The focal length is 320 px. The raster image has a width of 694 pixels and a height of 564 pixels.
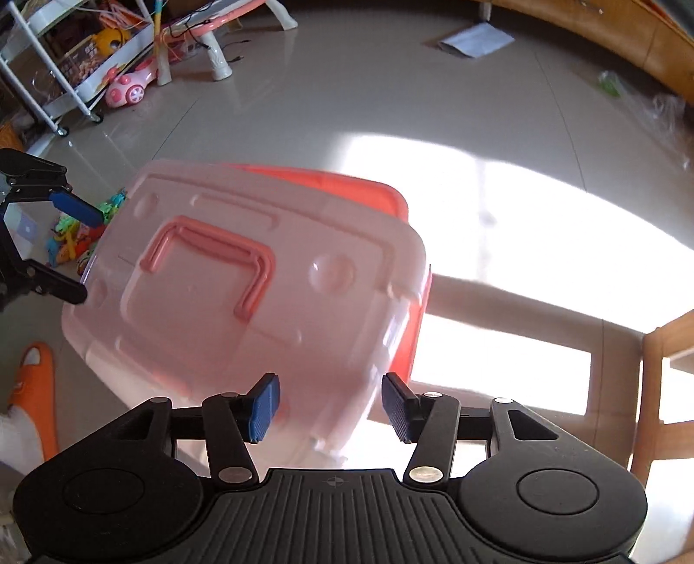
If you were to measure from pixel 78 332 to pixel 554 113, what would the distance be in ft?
2.75

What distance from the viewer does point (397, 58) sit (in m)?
0.56

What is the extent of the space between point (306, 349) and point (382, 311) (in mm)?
51

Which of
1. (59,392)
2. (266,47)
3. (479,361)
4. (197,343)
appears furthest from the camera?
(266,47)

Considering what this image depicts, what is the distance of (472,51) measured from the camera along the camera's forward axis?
0.55 metres

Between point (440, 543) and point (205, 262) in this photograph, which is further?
point (205, 262)

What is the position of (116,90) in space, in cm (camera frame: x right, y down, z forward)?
(-58.7, -58.7, 59.9)

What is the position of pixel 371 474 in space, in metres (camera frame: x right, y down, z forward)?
(0.008, 0.033, 0.056)

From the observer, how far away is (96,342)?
0.704 ft

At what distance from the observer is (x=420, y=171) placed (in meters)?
0.44

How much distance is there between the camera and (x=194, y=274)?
0.22m

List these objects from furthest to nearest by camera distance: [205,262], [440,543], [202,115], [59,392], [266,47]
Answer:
[266,47], [202,115], [59,392], [205,262], [440,543]

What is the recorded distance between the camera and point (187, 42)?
2.184 ft

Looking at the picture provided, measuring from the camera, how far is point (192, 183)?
242 mm

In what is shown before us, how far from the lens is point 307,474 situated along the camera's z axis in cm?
5.6

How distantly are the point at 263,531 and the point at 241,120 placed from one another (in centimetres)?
64.8

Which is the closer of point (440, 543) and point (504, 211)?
point (440, 543)

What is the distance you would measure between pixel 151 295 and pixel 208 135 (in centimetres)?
45.4

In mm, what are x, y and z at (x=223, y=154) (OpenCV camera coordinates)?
(-188, -263, 504)

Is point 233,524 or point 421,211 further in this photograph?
point 421,211

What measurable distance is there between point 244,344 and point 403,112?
0.50 meters

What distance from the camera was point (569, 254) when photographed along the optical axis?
36.5 centimetres

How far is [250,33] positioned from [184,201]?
90.3 cm
